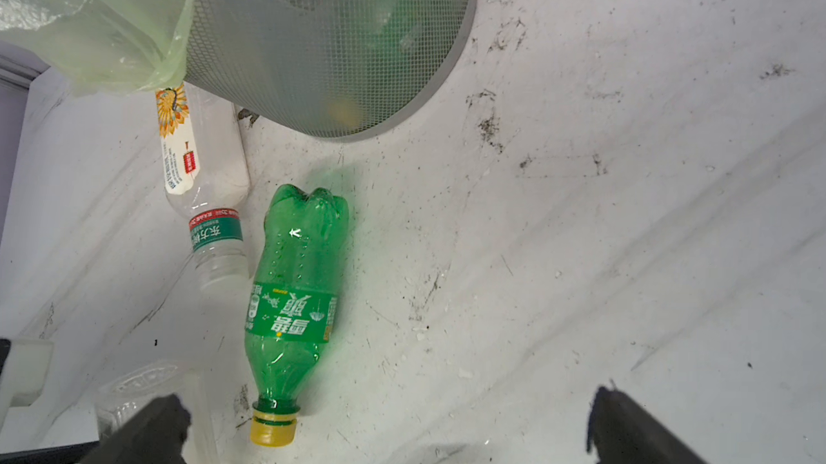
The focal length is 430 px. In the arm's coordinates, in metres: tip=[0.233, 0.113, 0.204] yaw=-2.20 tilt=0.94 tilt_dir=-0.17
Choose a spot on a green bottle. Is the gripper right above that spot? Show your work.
Green bottle: pixel (297, 281)
Where the gripper would land: (560, 370)
Gap right in the image ~ -0.151 m
Gap up in the image ~ 0.049 m
Image right, in the arm's axes = (cos(yaw), sin(yaw)) = (cos(-2.20), sin(-2.20)) = (-0.589, -0.808)
Image up, in the arm's axes = (-sin(yaw), cos(yaw)) = (0.808, -0.589)
Move = gap right * image right + gap up * image up = -0.151 * (-0.589, -0.808) + 0.049 * (0.808, -0.589) = (0.129, 0.093) m
Target = tip + move = (0.233, 0.113) + (0.129, 0.093) = (0.362, 0.206) m
Distance to move = sqrt(0.129**2 + 0.093**2) = 0.159 m
Lined up (within 0.02 m)? 0.159 >= 0.02, so no
